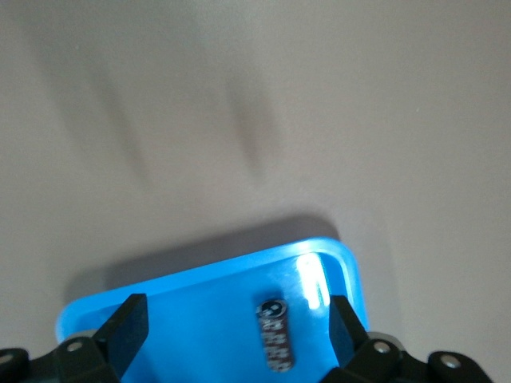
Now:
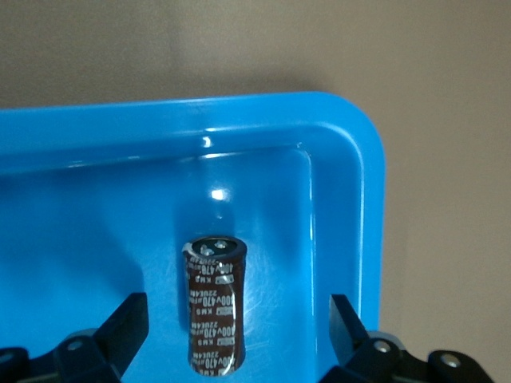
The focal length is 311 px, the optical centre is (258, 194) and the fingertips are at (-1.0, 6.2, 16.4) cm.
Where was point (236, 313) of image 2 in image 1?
[287, 341]
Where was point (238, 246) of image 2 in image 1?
[282, 309]
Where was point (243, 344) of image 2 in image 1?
[293, 356]
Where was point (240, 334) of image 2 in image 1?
[291, 351]
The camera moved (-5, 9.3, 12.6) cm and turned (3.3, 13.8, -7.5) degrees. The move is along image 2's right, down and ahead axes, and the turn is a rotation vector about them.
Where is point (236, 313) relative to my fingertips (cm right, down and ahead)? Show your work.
In image 1: (287, 341)
Lens distortion: small
Without the rotation = (287, 341) rotated by (-3.3, -13.8, 7.5) degrees = (190, 364)
Parallax in y = 364 - 313 = 51 px
Pixels from centre = 364 - 194 = 170 px
Depth = (focal length × move down - pixels from centre × move ahead) / parallax = (311 × 9.3 - 170 × 12.6) / 51 = (2892.3 - 2142) / 51 = 750.3 / 51 = 14.7 cm
Right of the camera = (x - centre x) × depth / focal length = (236 - 258) × 14.7 / 311 = -1.0 cm
Down from the camera = (y - centre y) × depth / focal length = (313 - 194) × 14.7 / 311 = 5.6 cm
Offset = (right, down, depth) - fingertips = (-1.0, 5.6, 14.7) - (-1.0, 6.2, 16.4) = (0.0, -0.6, -1.7) cm
If I closed now, would that point be between the fingertips? yes
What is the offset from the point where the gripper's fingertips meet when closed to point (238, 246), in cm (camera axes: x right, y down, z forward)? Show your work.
In image 1: (282, 309)
Lens distortion: small
Without the rotation = (282, 309) rotated by (-3.3, -13.8, 7.5) degrees = (189, 329)
Parallax in y = 329 - 246 = 83 px
Pixels from centre = 329 - 194 = 135 px
Depth = (focal length × move down - pixels from centre × move ahead) / parallax = (311 × 9.3 - 135 × 12.6) / 83 = (2892.3 - 1701) / 83 = 1191.3 / 83 = 14.4 cm
Right of the camera = (x - centre x) × depth / focal length = (238 - 258) × 14.4 / 311 = -0.9 cm
Down from the camera = (y - centre y) × depth / focal length = (246 - 194) × 14.4 / 311 = 2.4 cm
Offset = (right, down, depth) - fingertips = (-0.9, 2.4, 14.4) - (-1.0, 6.2, 16.4) = (0.1, -3.8, -2.0) cm
If I closed now, would that point be between the fingertips? no
